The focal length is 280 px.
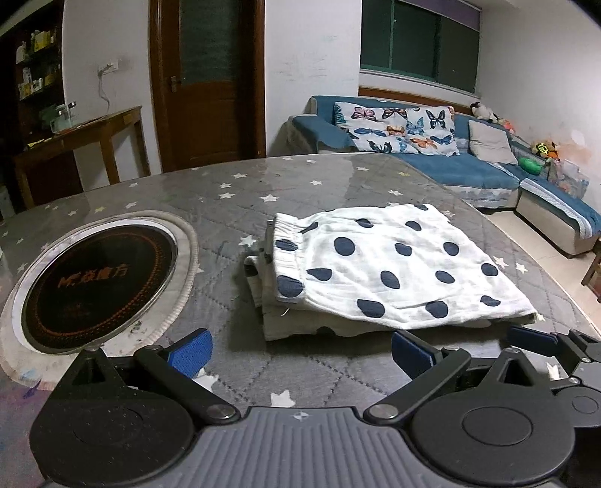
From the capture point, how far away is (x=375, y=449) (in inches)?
1.85

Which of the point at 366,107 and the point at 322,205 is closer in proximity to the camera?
the point at 322,205

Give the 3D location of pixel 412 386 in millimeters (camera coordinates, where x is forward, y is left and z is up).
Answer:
(71, -32, -36)

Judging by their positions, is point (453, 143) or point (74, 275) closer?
point (74, 275)

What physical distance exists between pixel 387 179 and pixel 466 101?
3.224 m

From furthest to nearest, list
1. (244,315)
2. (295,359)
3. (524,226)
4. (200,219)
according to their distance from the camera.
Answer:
(524,226) > (200,219) > (244,315) > (295,359)

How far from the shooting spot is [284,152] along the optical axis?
215.8 cm

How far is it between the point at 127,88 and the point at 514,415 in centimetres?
243.9

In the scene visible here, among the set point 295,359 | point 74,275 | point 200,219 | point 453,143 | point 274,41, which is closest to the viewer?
point 295,359

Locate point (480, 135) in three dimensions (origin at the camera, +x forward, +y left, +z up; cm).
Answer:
(209.6, -172.8, 124.1)

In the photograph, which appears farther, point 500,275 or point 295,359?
point 500,275

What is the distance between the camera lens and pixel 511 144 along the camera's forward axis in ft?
7.115

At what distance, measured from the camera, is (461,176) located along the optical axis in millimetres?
1650

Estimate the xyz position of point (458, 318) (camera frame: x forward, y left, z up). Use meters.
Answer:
(0.200, -0.128, -0.045)

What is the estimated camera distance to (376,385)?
0.182 metres

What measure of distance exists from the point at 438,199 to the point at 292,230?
1.047ft

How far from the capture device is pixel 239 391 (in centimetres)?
17.8

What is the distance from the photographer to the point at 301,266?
221 mm

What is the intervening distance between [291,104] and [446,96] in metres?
1.901

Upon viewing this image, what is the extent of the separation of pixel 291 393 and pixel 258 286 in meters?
0.102

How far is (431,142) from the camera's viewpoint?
1.970 m

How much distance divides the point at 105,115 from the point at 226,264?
2.267 metres

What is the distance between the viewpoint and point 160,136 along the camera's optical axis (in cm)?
183.9
